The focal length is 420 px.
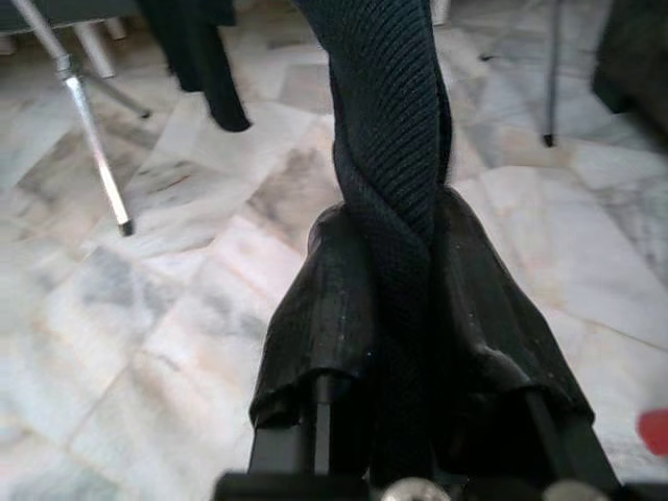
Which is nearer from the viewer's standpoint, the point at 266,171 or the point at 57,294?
the point at 57,294

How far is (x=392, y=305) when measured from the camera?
0.065 m

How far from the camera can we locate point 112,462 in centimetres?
70.3

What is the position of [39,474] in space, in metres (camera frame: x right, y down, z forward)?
(-0.495, 0.387, 0.704)

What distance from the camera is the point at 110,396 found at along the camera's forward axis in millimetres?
770

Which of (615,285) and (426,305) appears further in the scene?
(615,285)

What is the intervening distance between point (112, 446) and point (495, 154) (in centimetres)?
104.6

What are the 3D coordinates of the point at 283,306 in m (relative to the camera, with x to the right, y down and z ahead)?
(-0.007, 0.009, 0.061)

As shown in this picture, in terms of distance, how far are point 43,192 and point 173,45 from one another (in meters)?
0.555

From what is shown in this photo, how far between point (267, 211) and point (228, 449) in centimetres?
51.9

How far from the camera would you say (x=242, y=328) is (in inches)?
32.63

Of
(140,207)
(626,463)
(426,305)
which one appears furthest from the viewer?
(140,207)

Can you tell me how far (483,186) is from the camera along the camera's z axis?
101.1 centimetres

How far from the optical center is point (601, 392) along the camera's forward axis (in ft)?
2.463

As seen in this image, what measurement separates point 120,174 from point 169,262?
1.172ft

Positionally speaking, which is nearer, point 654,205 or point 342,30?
point 342,30

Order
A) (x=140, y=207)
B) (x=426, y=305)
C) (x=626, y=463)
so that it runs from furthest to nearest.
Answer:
1. (x=140, y=207)
2. (x=626, y=463)
3. (x=426, y=305)

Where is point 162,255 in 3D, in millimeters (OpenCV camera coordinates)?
(-387, 24, 945)

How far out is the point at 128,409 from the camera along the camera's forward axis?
754 mm

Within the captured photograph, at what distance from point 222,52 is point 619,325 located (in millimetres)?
932

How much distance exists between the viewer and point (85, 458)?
712 millimetres

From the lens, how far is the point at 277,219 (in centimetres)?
98.5

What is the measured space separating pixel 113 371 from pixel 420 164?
88.8cm
